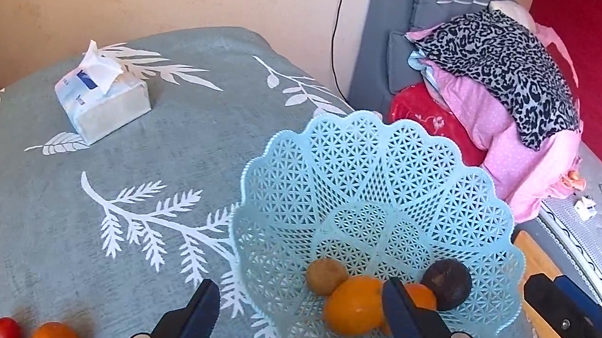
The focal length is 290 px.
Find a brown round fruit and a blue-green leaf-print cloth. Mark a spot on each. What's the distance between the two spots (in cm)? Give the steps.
Brown round fruit: pixel (326, 276), depth ≈ 18.6 cm
Blue-green leaf-print cloth: pixel (68, 226), depth ≈ 19.2 cm
Gap in the image plane ≈ 22.0 cm
Depth gap = 19.2 - 18.6 = 0.6 cm
Distance = √(gap in the image plane² + depth gap²) = √(22.0² + 0.6²) = 22.0 cm
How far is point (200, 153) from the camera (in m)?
0.27
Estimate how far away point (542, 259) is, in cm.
80.8
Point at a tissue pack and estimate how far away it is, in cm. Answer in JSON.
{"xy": [104, 104], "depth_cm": 23.8}
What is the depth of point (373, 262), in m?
0.22
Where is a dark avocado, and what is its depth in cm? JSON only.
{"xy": [447, 284], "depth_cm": 18.0}
